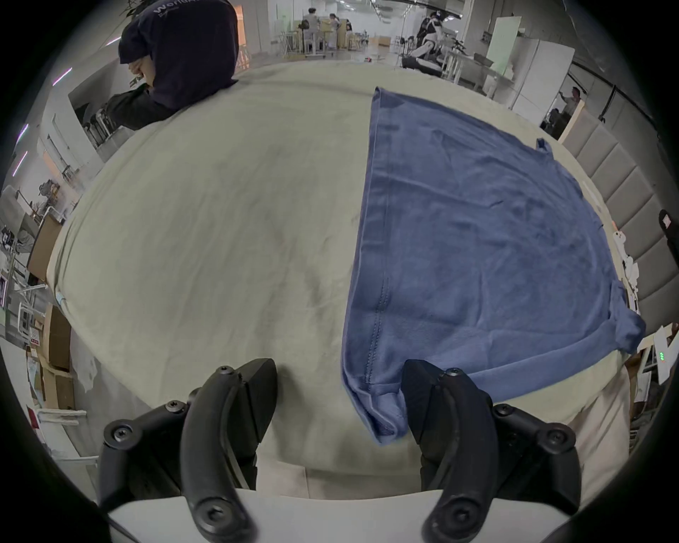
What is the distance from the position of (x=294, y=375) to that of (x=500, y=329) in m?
0.156

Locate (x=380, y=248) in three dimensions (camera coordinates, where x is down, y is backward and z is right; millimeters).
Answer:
(-17, -141, 29)

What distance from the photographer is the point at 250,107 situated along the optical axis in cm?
26.5

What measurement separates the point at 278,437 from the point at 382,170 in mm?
233

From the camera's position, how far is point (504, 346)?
126 millimetres

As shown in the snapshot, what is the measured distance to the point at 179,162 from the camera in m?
0.201

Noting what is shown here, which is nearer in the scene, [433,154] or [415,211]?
[415,211]

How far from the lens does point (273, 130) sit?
0.216 m

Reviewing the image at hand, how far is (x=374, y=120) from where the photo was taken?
0.230 metres

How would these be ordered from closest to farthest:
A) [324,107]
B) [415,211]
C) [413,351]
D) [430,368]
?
1. [430,368]
2. [413,351]
3. [415,211]
4. [324,107]

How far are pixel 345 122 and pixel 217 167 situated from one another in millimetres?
175

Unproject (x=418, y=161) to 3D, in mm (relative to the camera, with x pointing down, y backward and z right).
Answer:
(-122, -189, 87)

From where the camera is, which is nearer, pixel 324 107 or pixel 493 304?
pixel 493 304

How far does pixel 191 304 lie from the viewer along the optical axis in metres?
0.122

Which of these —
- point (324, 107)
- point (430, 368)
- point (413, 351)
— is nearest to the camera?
point (430, 368)

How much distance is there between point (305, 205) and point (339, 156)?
0.077 m

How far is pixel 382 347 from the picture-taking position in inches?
4.56

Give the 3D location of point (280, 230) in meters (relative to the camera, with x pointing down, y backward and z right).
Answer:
(-0.032, -0.148, -0.045)

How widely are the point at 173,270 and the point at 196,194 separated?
0.293ft

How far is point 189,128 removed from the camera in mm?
256

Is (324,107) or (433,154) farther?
(324,107)

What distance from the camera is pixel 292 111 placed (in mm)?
244

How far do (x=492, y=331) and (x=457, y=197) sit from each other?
12.8 cm
